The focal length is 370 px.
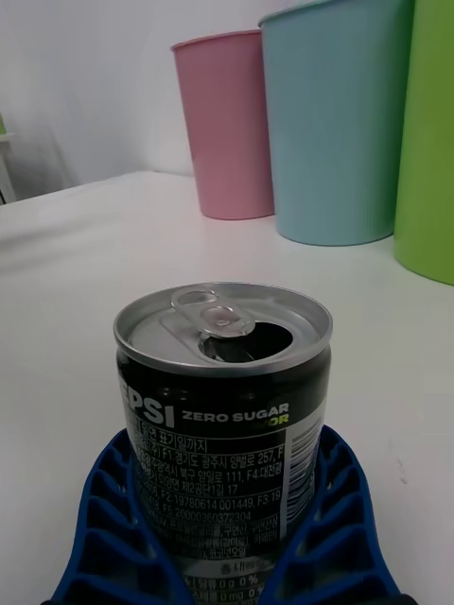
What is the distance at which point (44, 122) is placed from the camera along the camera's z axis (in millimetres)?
1413

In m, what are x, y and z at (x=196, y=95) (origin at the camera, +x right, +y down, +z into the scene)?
(-0.034, -0.267, 0.467)

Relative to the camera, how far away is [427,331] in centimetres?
26.5

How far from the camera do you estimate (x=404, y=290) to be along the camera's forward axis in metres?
0.317

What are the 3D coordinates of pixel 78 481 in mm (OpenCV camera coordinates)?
(-75, 91, 191)

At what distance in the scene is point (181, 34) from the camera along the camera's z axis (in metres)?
0.679

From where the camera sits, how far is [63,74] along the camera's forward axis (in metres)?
1.110

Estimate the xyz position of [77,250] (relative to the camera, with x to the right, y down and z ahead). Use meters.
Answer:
(-0.199, -0.074, 0.506)

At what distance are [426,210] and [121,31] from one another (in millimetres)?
828

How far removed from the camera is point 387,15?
0.999 feet

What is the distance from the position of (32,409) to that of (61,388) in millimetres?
22

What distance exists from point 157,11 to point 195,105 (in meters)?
0.388

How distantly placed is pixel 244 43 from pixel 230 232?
0.218m

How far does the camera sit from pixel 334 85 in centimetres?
33.5

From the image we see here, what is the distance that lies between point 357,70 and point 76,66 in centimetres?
100.2

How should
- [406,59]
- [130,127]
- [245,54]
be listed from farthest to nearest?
[130,127], [245,54], [406,59]

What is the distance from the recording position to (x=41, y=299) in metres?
0.387

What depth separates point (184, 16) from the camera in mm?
652

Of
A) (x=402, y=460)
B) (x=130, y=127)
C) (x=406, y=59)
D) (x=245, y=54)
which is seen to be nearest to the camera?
(x=402, y=460)

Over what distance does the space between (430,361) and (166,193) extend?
61.9 cm

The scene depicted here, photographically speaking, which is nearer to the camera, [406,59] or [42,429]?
[42,429]

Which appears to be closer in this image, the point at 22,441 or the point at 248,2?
the point at 22,441
